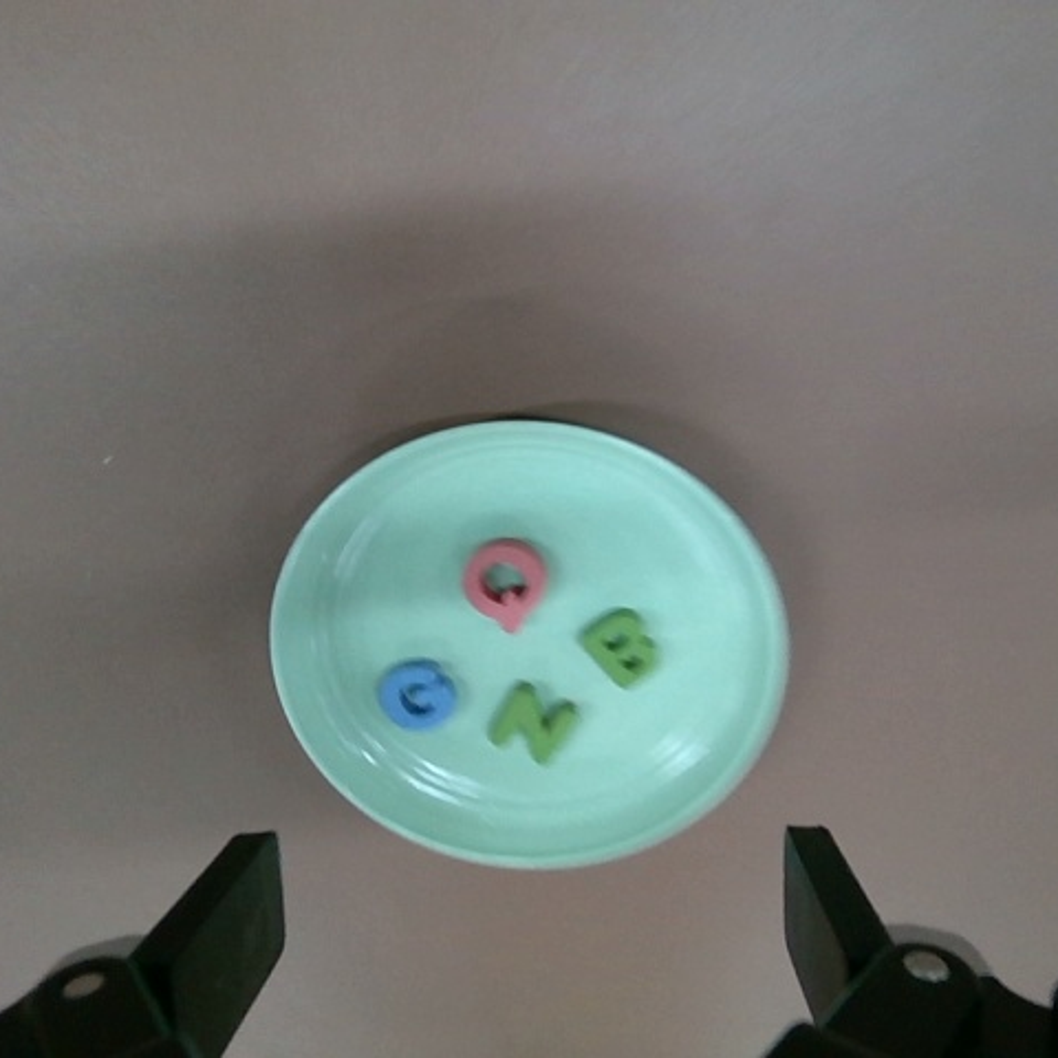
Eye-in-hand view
* **the green plate at [631, 534] width (real):** 19.8 cm
* **the green plate at [631, 534] depth from viewpoint:** 33.5 cm
